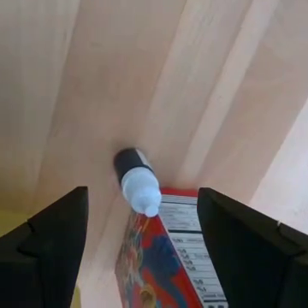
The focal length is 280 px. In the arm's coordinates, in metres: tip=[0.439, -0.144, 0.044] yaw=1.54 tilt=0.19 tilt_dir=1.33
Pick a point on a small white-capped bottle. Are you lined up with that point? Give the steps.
Small white-capped bottle: pixel (135, 176)
Spot straight below the gripper: (133, 172)
Error right in the picture ≈ 0.001 m
Error up in the picture ≈ -0.002 m
Picture right, in the arm's axes = (cos(yaw), sin(yaw)) = (cos(1.54), sin(1.54)) = (0.031, 1.000)
Picture up, in the arm's axes = (-sin(yaw), cos(yaw)) = (-1.000, 0.031)
Move = error right × picture right + error up × picture up = 0.001 × (0.031, 1.000) + (-0.002) × (-1.000, 0.031) = (0.002, 0.001) m
Target = tip + move = (0.439, -0.144) + (0.002, 0.001) = (0.441, -0.143) m
Distance to move = √(0.002² + 0.001²) = 0.002 m
Lined up (within 0.02 m)? 0.002 < 0.02, so yes
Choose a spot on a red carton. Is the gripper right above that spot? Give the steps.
Red carton: pixel (160, 250)
Spot straight below the gripper: (133, 172)
Error right in the picture ≈ 0.010 m
Error up in the picture ≈ -0.034 m
Picture right, in the arm's axes = (cos(yaw), sin(yaw)) = (cos(1.54), sin(1.54)) = (0.031, 1.000)
Picture up, in the arm's axes = (-sin(yaw), cos(yaw)) = (-1.000, 0.031)
Move = error right × picture right + error up × picture up = 0.010 × (0.031, 1.000) + (-0.034) × (-1.000, 0.031) = (0.034, 0.009) m
Target = tip + move = (0.439, -0.144) + (0.034, 0.009) = (0.473, -0.135) m
Distance to move = √(0.034² + 0.009²) = 0.035 m
Lined up (within 0.02 m)? 0.035 ≥ 0.02, so no
